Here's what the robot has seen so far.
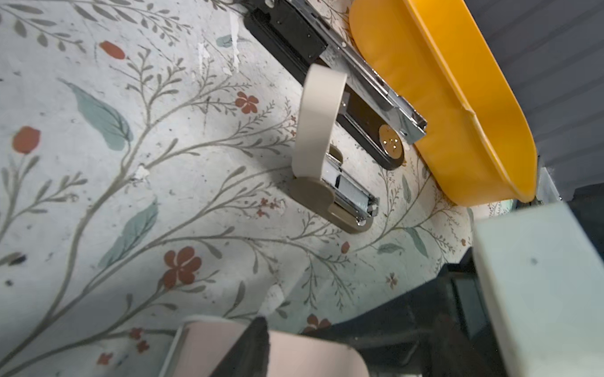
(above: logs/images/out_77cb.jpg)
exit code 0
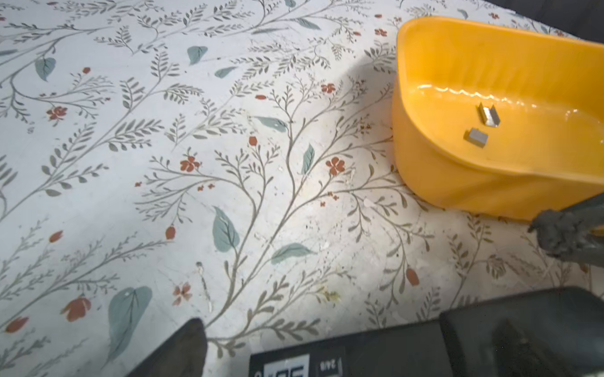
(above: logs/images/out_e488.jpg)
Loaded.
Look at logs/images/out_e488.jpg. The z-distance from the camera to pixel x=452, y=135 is 245 millimetres.
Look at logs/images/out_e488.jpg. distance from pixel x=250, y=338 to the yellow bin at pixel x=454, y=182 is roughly 141 millimetres
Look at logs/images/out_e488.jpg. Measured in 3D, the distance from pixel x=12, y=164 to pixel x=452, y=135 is 323 millimetres.
